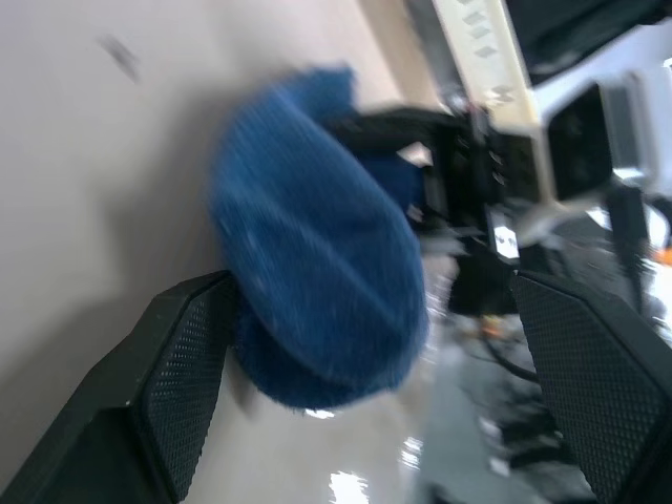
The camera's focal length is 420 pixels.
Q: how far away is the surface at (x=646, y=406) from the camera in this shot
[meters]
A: Roughly 0.058 m.
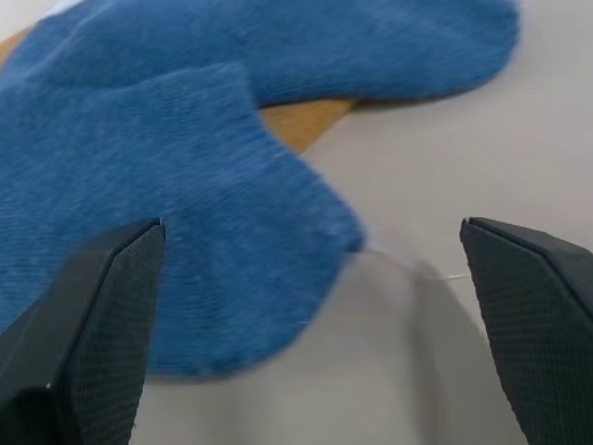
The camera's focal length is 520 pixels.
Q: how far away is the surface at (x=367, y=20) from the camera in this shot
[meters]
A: Roughly 0.165 m.
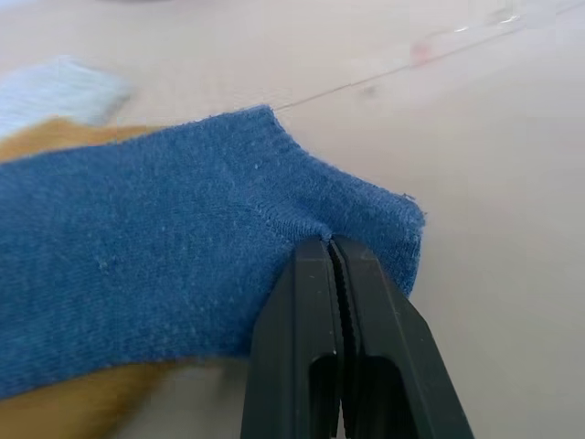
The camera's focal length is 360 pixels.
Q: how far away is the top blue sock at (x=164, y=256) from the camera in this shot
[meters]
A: Roughly 0.096 m.
